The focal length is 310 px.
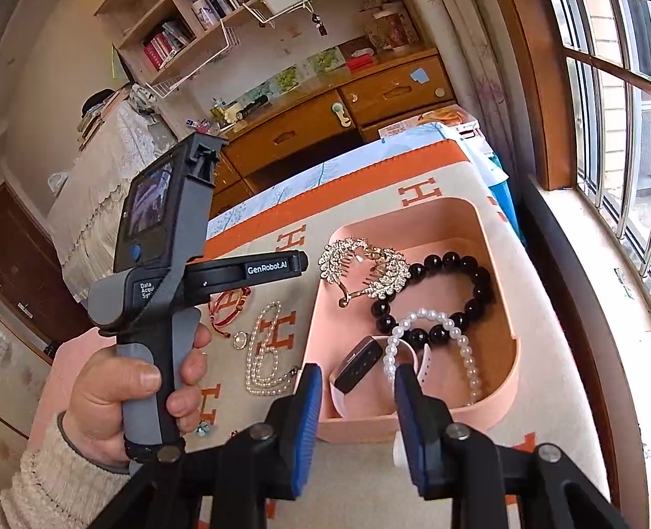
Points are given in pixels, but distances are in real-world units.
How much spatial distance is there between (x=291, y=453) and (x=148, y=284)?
115mm

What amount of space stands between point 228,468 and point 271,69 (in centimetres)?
164.5

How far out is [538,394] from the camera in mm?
142

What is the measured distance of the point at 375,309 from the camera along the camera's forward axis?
9.39 inches

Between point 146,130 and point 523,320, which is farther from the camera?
point 146,130

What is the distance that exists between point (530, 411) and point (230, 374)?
266mm

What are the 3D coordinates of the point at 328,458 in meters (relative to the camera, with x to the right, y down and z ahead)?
(-0.001, 0.132, 0.184)

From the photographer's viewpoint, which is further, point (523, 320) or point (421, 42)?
point (421, 42)

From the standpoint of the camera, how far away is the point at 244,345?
1.011 ft

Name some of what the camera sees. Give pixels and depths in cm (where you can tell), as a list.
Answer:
- white pearl bracelet (464, 350)
- black bead bracelet (458, 292)
- silver leaf-shaped hair comb (362, 267): 26.5 cm
- smartwatch (359, 366): 20.2 cm
- cream knitted sleeve (36, 490)
- pink tray (496, 267)

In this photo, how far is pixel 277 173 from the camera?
121.4 centimetres

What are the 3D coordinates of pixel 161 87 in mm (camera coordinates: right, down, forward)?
(-804, -860, 1164)

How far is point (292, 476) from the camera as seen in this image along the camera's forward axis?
0.064 m

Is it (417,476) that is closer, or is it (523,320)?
(417,476)

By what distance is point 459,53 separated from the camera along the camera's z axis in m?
0.708

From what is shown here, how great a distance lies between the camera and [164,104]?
1.234 meters

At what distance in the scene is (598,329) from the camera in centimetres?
45.3

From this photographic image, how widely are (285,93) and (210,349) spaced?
1366mm
